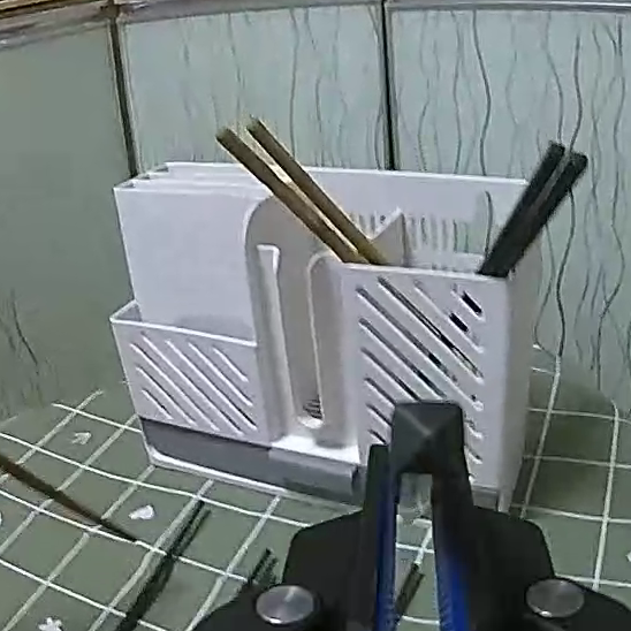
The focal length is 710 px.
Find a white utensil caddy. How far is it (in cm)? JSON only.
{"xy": [270, 358], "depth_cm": 38.3}
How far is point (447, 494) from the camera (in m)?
0.104
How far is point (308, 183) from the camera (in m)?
0.310
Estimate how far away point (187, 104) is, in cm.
87.1
